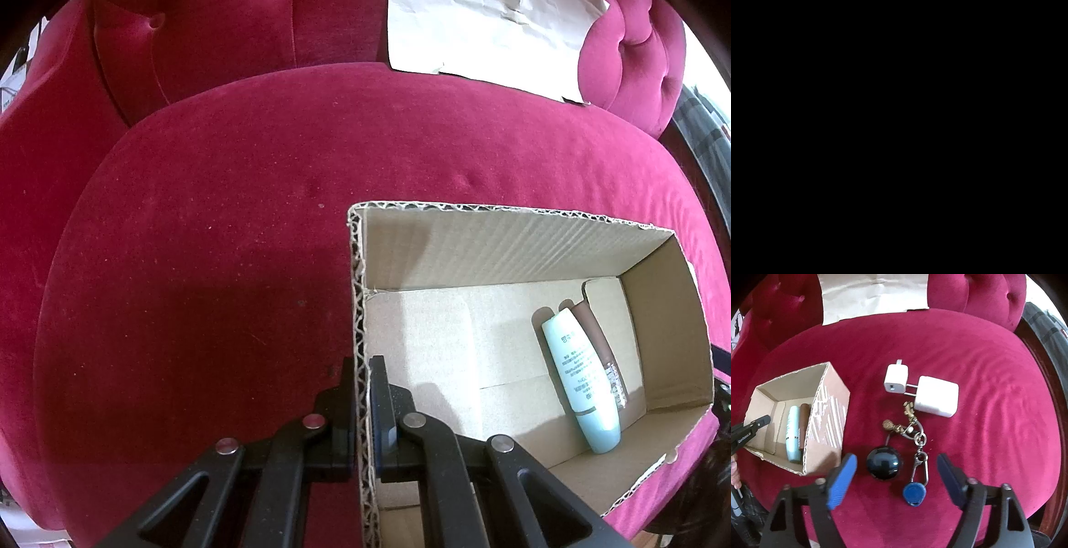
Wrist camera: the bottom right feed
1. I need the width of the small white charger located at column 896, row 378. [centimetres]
2.9
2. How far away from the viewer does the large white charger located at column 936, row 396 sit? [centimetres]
14.6
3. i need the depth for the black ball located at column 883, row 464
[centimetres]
11.7
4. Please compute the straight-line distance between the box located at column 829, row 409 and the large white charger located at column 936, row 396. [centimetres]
12.0
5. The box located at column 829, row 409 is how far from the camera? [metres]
0.122
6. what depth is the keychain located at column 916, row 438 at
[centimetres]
15.0
